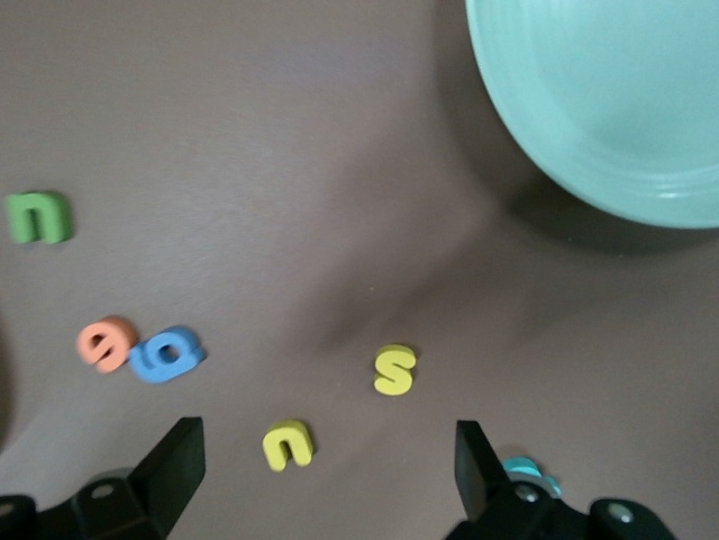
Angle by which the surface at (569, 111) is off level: 11°
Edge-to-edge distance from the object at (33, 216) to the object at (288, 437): 139 mm
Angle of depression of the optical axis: 78°
